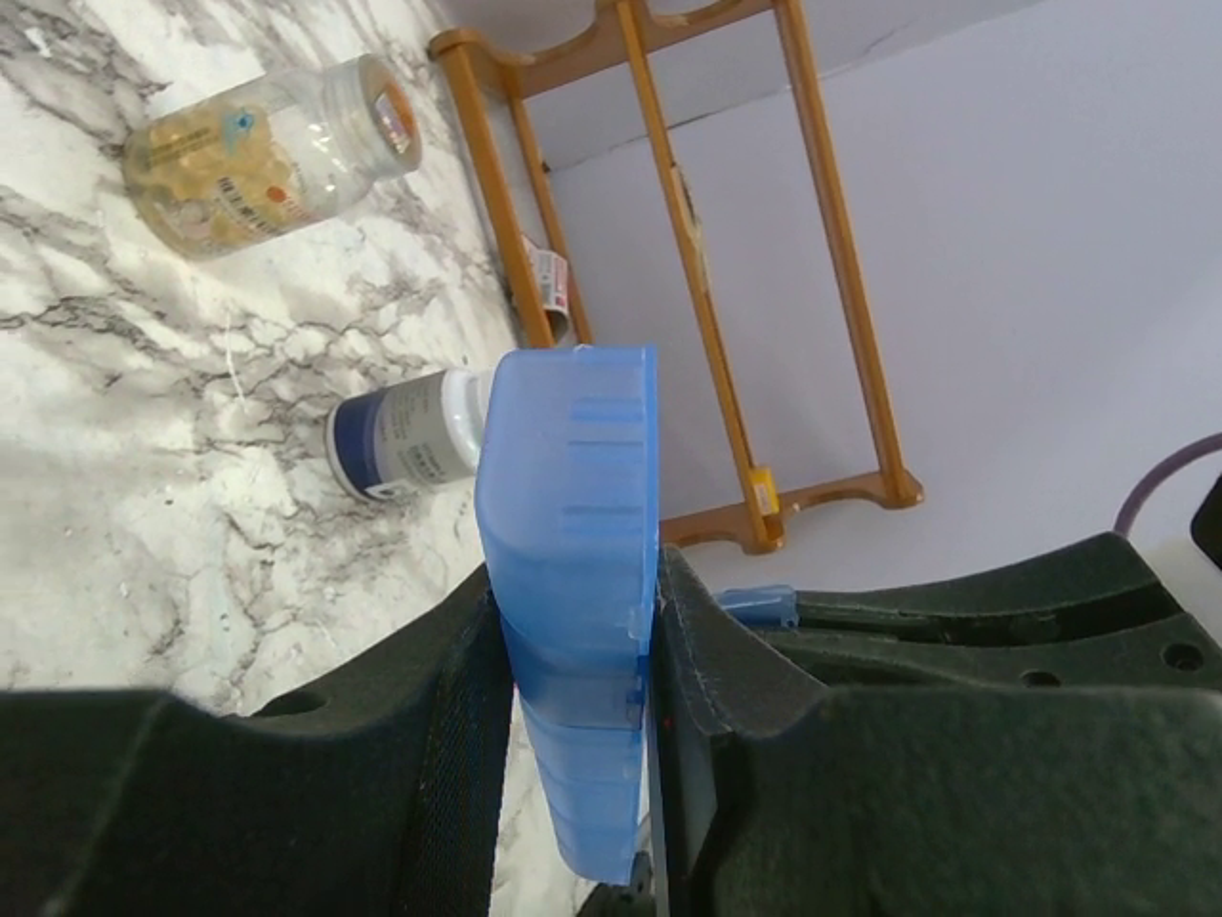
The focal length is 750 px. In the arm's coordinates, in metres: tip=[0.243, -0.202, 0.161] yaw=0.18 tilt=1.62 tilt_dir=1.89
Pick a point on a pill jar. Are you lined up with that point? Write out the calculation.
Pill jar: at (281, 151)
Where the gripper would land if lowered straight down: left of the picture
Error right in the picture ≈ -0.058 m (as if seen from straight overhead; perspective puts the point's pixel right of the landing spot)
Error up in the picture ≈ 0.159 m
Picture right, in the arm's axes = (cos(yaw), sin(yaw)) = (cos(0.18), sin(0.18)) = (0.984, 0.179)
Picture up, in the arm's axes = (-sin(yaw), cos(yaw)) = (-0.179, 0.984)
Move = error right · picture right + error up · picture up = -0.058 · (0.984, 0.179) + 0.159 · (-0.179, 0.984) = (-0.086, 0.146) m
New position = tip + move = (0.243, -0.202) + (-0.086, 0.146) = (0.157, -0.056) m
Distance to move = √((-0.086)² + 0.146²) = 0.169 m
Lined up (within 0.02 m)? 0.169 ≥ 0.02, so no
